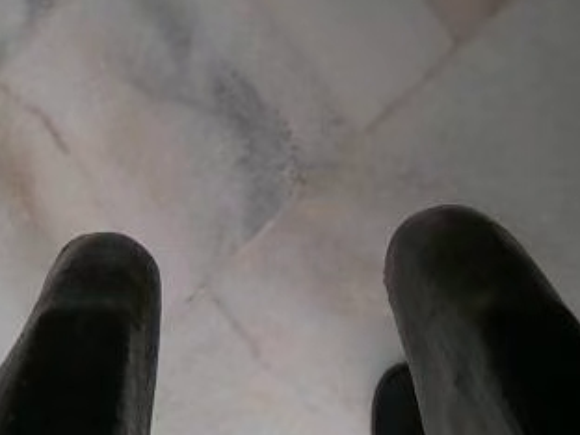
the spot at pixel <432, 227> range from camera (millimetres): 101
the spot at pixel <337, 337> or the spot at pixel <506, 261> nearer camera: spot at pixel <506, 261>
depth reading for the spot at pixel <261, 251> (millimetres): 671
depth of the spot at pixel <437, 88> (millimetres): 670
